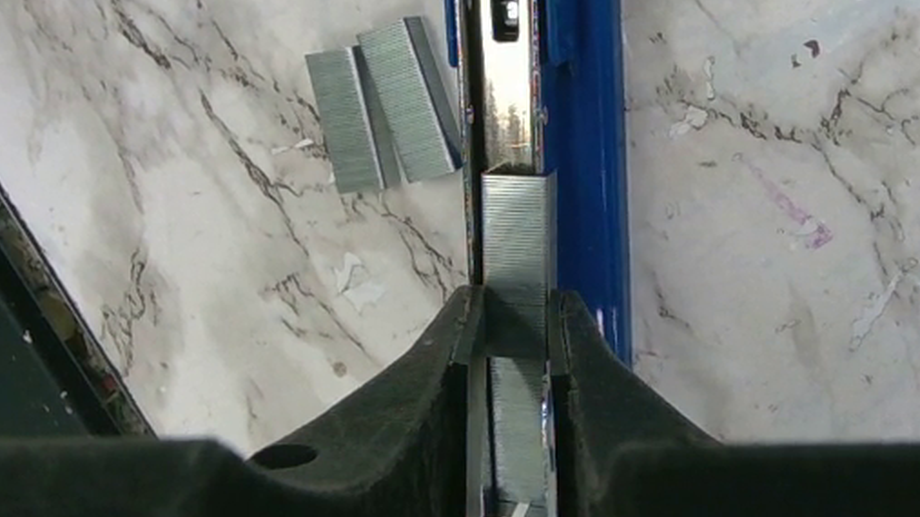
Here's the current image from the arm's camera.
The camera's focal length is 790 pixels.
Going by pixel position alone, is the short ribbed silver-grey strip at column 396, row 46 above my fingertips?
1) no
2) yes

2

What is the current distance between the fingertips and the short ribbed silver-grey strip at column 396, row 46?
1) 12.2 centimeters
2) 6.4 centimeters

2

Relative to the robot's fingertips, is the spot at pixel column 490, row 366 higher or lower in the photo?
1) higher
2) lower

2

